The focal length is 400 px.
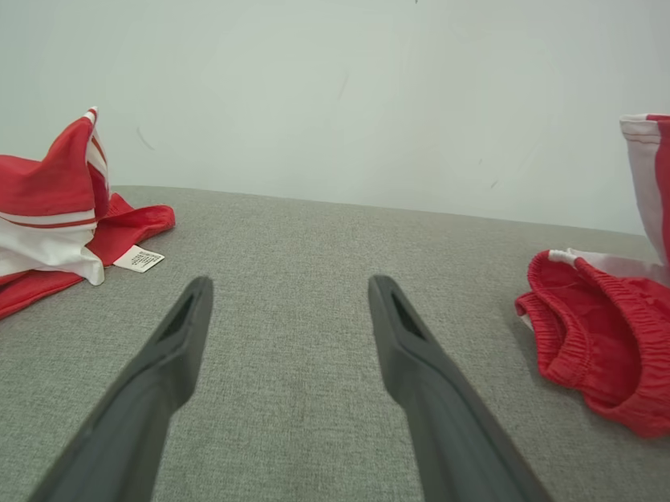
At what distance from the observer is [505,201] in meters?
0.656

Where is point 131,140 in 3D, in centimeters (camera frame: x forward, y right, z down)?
(56.6, -31.4, -17.1)

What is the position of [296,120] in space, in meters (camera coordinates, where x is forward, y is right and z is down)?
(0.573, -0.058, -0.192)

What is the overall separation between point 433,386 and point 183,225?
0.326 meters

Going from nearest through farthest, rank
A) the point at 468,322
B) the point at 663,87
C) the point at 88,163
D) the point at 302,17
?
the point at 88,163
the point at 468,322
the point at 302,17
the point at 663,87

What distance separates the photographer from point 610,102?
1.949 ft

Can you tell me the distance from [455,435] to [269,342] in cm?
18.2

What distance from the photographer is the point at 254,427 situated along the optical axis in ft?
0.630

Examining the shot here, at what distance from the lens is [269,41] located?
0.524 m

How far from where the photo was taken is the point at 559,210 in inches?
26.34

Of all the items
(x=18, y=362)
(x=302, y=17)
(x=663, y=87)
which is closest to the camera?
(x=18, y=362)

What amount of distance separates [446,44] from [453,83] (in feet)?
0.173

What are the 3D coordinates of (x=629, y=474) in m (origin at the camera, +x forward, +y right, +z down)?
(0.206, 0.146, 0.111)

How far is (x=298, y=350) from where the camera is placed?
0.773 feet

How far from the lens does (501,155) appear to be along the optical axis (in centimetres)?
62.1

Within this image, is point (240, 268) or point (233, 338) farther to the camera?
point (240, 268)

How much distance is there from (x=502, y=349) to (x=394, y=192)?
1.323 ft

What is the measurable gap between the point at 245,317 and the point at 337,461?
10.6 cm

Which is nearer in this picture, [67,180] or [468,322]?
[67,180]

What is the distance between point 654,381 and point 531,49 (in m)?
0.501

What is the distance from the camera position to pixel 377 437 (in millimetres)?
199

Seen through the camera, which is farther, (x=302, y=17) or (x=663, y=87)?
(x=663, y=87)

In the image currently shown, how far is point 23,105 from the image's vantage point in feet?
1.738
